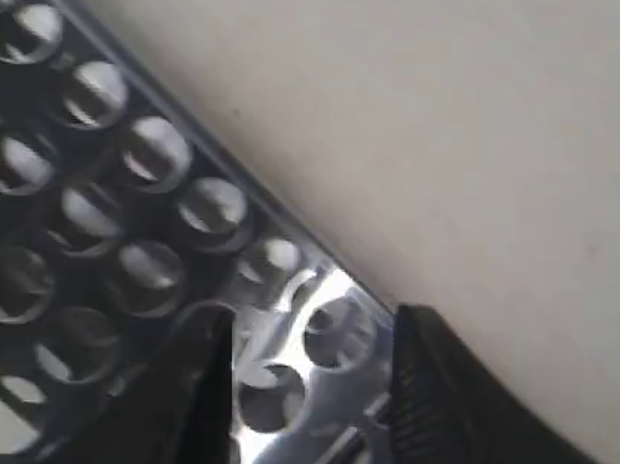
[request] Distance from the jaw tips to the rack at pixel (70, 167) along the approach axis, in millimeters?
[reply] 92
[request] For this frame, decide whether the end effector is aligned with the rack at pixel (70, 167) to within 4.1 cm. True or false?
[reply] false
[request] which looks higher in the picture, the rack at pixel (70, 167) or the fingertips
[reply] the rack at pixel (70, 167)
